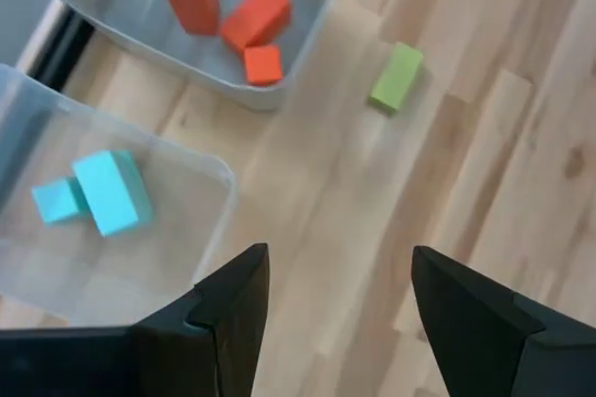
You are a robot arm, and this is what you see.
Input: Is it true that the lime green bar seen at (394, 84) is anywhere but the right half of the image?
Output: no
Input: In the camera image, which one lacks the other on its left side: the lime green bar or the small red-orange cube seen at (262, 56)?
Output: the small red-orange cube
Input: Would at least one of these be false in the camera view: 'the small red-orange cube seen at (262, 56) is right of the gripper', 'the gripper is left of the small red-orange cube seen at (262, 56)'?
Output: yes
